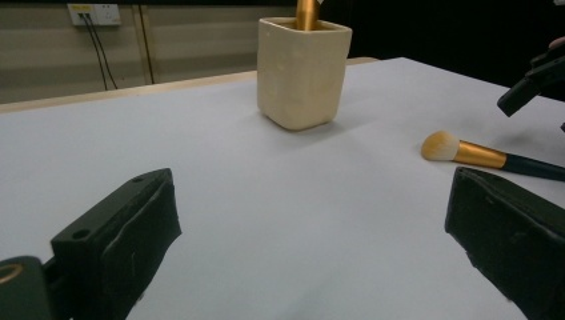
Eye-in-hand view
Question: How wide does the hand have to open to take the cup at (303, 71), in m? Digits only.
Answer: 0.097

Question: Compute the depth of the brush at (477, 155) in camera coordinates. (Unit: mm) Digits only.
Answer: 287

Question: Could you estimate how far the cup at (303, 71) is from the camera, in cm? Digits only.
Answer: 28.5

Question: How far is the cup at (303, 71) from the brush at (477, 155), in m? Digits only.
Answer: 0.194

